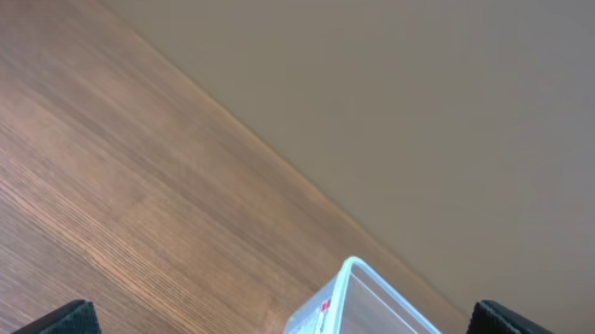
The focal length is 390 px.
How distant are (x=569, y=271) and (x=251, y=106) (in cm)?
59.4

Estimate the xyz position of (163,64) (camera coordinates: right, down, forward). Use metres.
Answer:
(-0.201, -0.153, 0.585)

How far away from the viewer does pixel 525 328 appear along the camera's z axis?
76mm

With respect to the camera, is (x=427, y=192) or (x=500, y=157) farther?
(x=427, y=192)

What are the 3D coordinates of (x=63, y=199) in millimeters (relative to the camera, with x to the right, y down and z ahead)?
(-188, 26, 307)

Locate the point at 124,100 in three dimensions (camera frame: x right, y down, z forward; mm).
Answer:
(-203, -78, 456)

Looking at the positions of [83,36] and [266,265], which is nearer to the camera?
[266,265]

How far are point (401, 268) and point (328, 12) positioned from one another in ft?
1.421

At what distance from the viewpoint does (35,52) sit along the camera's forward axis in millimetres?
405

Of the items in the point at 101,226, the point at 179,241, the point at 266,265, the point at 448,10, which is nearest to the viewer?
the point at 101,226

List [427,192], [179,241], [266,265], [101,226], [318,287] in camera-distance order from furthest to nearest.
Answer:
[427,192], [318,287], [266,265], [179,241], [101,226]

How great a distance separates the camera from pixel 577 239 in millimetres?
630

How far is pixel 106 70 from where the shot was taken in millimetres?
474

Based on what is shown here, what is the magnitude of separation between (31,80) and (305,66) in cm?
34.6

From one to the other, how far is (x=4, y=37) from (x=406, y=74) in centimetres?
48.2

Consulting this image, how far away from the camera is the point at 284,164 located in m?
0.638

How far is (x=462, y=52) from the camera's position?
53.8 centimetres

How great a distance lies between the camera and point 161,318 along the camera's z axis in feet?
0.963

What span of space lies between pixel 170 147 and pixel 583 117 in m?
0.554

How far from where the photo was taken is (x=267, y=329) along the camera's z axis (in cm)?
36.4

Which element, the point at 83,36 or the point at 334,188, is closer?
the point at 83,36

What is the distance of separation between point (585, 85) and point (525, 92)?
7.3cm

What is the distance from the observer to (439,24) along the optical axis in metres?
0.528
